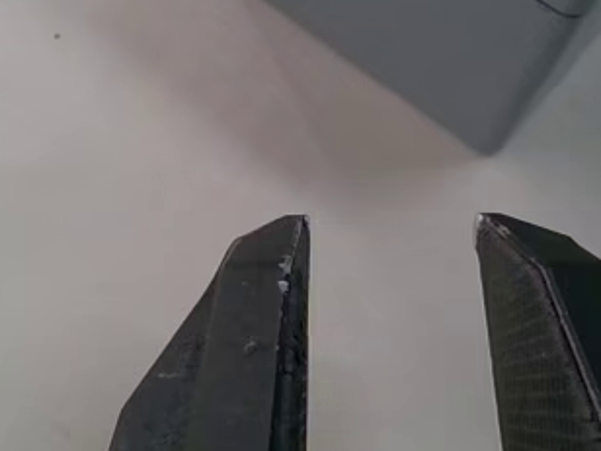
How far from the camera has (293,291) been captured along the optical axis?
0.252 feet

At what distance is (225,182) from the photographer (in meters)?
0.157

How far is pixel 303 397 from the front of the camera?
3.05 inches

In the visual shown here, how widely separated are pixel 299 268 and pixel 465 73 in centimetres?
7.6

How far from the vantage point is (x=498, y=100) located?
144 mm

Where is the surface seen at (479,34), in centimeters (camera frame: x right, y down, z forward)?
(3.2, -3.5, 13.6)

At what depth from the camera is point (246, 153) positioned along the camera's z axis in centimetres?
16.1

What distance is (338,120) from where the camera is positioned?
16.6cm

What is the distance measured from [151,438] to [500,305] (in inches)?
1.71

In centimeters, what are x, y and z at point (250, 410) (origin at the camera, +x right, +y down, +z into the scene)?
(-0.4, 1.5, 6.4)

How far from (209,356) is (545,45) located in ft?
0.290

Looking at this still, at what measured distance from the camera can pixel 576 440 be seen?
6.5 centimetres

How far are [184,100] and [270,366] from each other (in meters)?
0.108

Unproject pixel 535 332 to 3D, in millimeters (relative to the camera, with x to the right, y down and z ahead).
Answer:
(23, 10, 75)

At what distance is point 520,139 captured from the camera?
16.6 centimetres

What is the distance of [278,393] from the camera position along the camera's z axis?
0.065 meters
